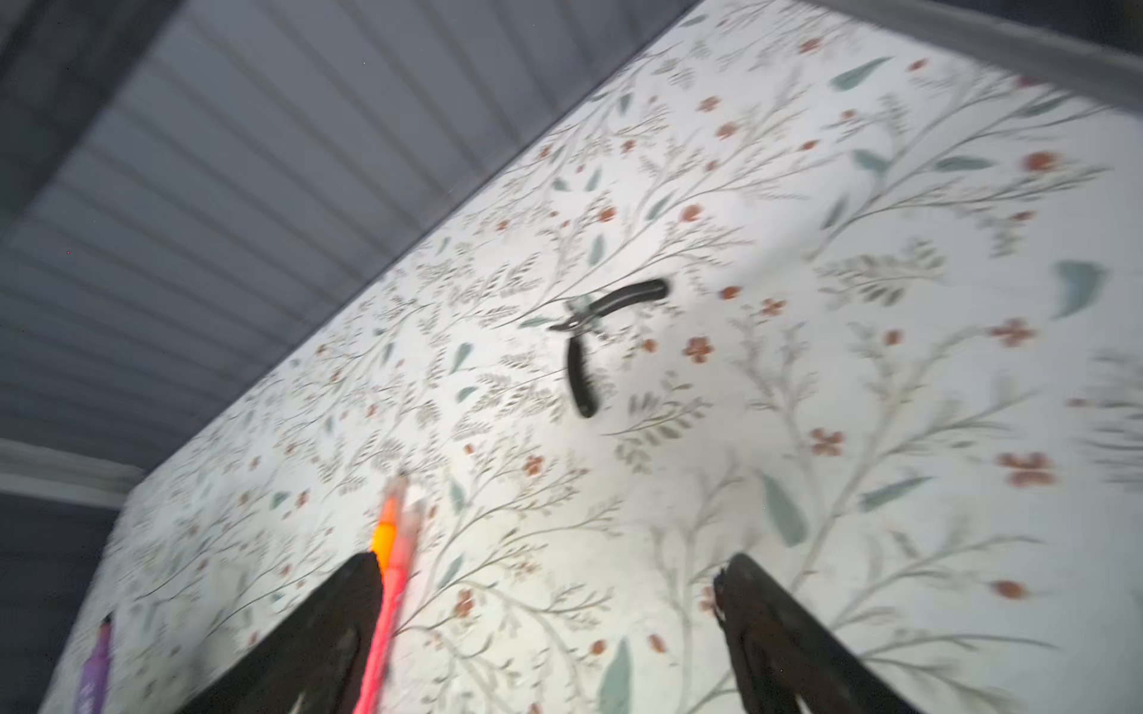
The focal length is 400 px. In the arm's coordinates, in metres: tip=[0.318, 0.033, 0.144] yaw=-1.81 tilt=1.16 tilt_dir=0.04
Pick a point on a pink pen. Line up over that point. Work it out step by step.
Pink pen: at (394, 573)
Spot straight below the gripper: (697, 611)
Offset right in the image ≈ -0.201 m
Offset up in the image ≈ 0.029 m
Image right, in the arm's axes = (cos(yaw), sin(yaw)) = (cos(-1.81), sin(-1.81)) = (-0.237, -0.972)
Image up, in the arm's axes = (-sin(yaw), cos(yaw)) = (0.972, -0.237)
Move = offset right × image right + offset up × image up = -0.201 × (-0.237, -0.972) + 0.029 × (0.972, -0.237) = (0.076, 0.188) m
New position = tip + move = (0.318, 0.033) + (0.076, 0.188) = (0.394, 0.221) m
Length of the move = √(0.076² + 0.188²) = 0.203 m
Lined up before moving (within 0.02 m)? 0.203 ≥ 0.02, so no
